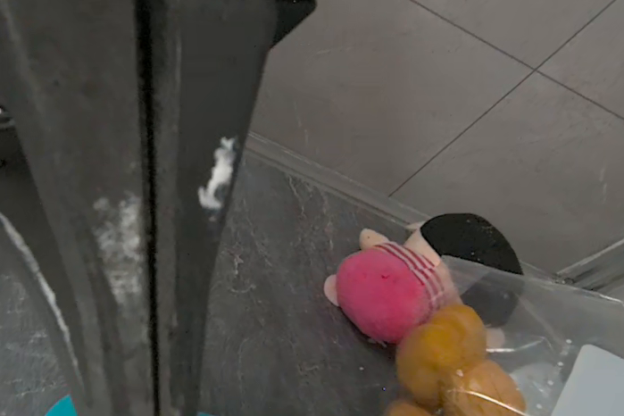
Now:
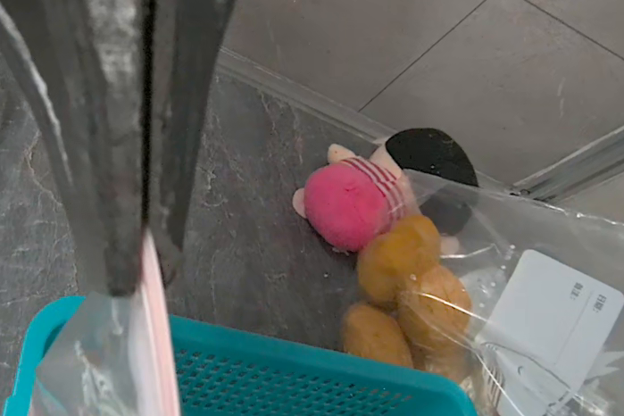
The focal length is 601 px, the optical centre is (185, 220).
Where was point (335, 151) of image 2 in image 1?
[367, 236]
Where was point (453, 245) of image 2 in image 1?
[499, 337]
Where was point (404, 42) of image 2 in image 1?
[436, 126]
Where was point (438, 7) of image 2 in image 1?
[470, 91]
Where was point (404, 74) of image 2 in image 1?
[436, 158]
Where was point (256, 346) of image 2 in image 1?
out of view
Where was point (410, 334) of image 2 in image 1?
out of view
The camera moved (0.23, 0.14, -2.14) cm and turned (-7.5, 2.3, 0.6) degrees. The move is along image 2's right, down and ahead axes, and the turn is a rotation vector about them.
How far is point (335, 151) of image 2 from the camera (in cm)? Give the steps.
Match in image 1: (367, 236)
Lens distortion: small
Corrected for the turn = (367, 236) rotated by (7.5, -2.3, -0.6) degrees = (342, 156)
Shift in x = 342 - 335 = 7 px, too small to triangulate
Estimated depth ~ 62.6 cm
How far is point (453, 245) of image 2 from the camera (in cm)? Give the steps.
Match in image 1: (499, 337)
Lens distortion: small, but non-square pixels can throw off triangulation
Estimated depth ~ 50.3 cm
